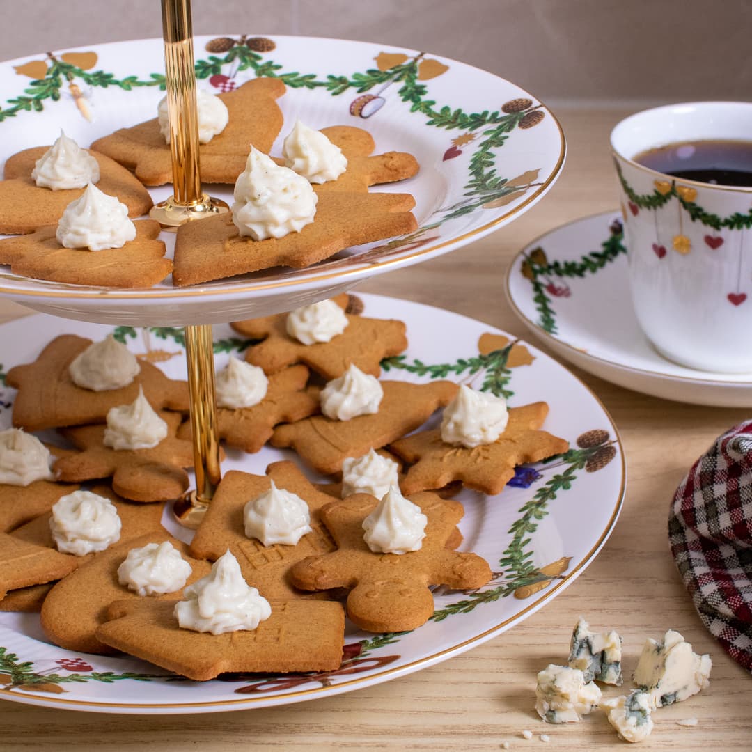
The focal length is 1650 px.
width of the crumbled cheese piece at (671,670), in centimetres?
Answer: The real-world width of the crumbled cheese piece at (671,670) is close to 2.2 centimetres.
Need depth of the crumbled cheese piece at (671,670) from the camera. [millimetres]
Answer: The camera sees the crumbled cheese piece at (671,670) at a depth of 469 millimetres.
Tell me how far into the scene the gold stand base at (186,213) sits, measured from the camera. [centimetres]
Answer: The gold stand base at (186,213) has a depth from the camera of 49.2 centimetres.
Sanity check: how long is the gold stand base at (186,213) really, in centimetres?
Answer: Tip to tip, the gold stand base at (186,213) measures about 2.3 centimetres.
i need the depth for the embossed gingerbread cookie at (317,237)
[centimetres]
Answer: The z-distance from the camera to the embossed gingerbread cookie at (317,237) is 44.5 centimetres.
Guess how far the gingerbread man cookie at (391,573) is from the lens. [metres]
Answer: The gingerbread man cookie at (391,573) has a depth from the camera of 0.485 metres.
